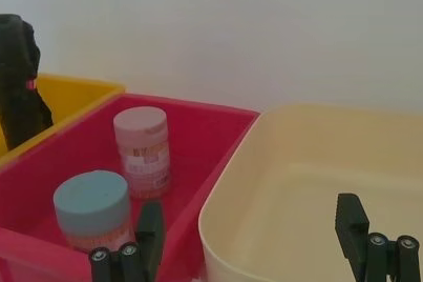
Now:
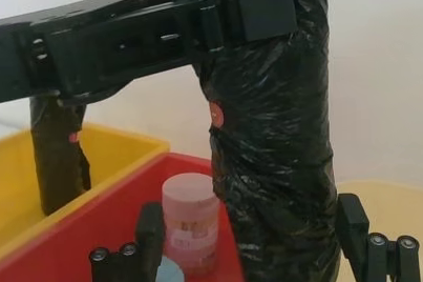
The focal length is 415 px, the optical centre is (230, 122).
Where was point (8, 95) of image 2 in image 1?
moved
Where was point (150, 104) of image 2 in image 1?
[106, 51]
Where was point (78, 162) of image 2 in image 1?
[37, 107]
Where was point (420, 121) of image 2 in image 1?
[353, 48]
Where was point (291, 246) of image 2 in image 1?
moved
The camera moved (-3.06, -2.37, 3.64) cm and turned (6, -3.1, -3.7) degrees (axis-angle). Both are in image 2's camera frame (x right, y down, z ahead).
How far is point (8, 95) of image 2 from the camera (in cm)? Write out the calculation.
Match in image 1: it moved, so can't triangulate
Depth ≈ 13.1 cm
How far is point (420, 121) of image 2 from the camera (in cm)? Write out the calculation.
Match in image 1: (353, 48)
Lens distortion: small
Without the rotation = (353, 48) rotated by (-6, 3.1, 3.7) degrees = (379, 100)
Shift in x = 379 − 420 = -41 px
Pixels from centre = 379 − 230 = 149 px
Depth = (focal length × move right − pixels from centre × move ahead) ÷ shift = (415 × (-3.06) − 149 × 3.64) ÷ (-41) = (-1269.9 − 542.36) ÷ (-41) = -1812.26 ÷ (-41) = 44.2 cm
